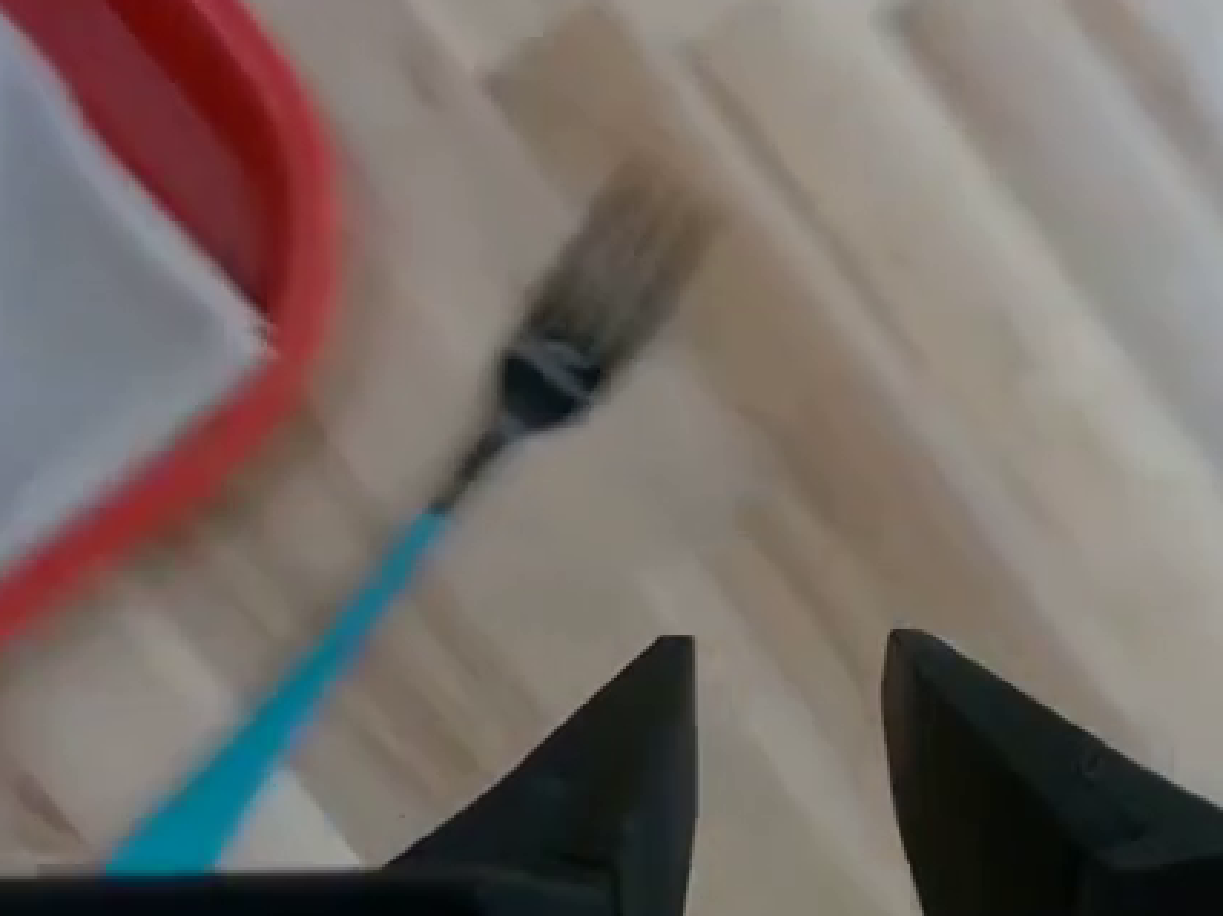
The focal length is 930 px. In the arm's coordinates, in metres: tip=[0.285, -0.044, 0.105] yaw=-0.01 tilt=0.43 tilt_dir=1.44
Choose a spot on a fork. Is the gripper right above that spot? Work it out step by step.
Fork: at (529, 380)
Going straight down, the gripper lands at: (712, 619)
Error right in the picture ≈ -0.045 m
Error up in the picture ≈ 0.057 m
Picture right, in the arm's axes = (cos(yaw), sin(yaw)) = (cos(-0.01), sin(-0.01)) = (1.000, -0.010)
Picture up, in the arm's axes = (-sin(yaw), cos(yaw)) = (0.010, 1.000)
Move = error right * picture right + error up * picture up = -0.045 * (1.000, -0.010) + 0.057 * (0.010, 1.000) = (-0.044, 0.057) m
Goal = tip + move = (0.285, -0.044) + (-0.044, 0.057) = (0.241, 0.013) m
Distance to move = sqrt((-0.044)^2 + 0.057^2) = 0.072 m
Lined up (within 0.02 m)? 0.072 >= 0.02, so no
